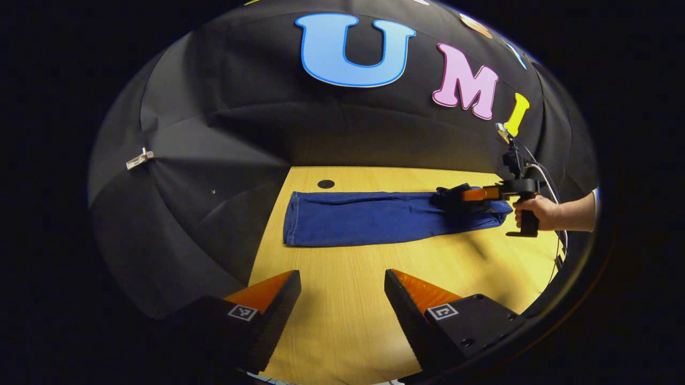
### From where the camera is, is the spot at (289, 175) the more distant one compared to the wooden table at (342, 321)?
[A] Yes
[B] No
A

